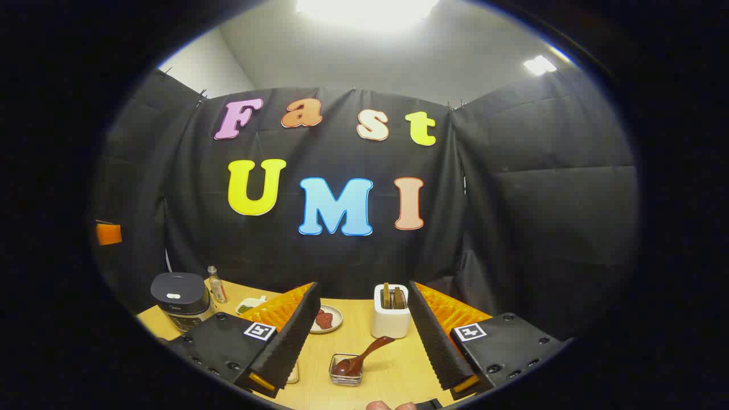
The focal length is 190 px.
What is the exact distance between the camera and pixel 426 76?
3.784ft

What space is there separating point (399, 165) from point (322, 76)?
0.987 meters

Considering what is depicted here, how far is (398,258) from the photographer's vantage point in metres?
0.925

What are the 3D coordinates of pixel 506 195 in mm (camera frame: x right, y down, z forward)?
(706, -76, 725)

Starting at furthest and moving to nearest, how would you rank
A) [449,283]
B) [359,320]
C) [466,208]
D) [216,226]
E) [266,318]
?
[466,208] > [449,283] > [216,226] > [359,320] > [266,318]

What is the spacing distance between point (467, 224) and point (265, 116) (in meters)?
1.392

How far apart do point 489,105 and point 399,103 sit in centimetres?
63.9

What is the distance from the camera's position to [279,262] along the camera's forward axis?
0.805m

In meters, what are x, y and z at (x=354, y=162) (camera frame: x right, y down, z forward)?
(-0.060, -0.273, 0.913)

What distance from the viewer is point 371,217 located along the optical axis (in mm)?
913

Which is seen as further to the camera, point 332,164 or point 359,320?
point 332,164

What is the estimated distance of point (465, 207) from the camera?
99.9 centimetres

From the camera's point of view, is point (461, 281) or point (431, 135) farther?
point (431, 135)

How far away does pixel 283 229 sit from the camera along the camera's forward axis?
0.819m

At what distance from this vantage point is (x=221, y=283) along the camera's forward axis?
0.524 metres

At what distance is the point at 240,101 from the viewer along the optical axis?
77.6 cm

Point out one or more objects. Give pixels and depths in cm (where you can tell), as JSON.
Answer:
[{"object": "dark brown spoon", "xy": [364, 352]}, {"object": "wooden table", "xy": [392, 370]}, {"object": "small bottle", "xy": [215, 285]}, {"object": "white chopstick holder", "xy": [392, 313], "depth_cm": 45.7}, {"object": "rice cooker", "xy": [179, 297]}]

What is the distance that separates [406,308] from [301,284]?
57.4 centimetres
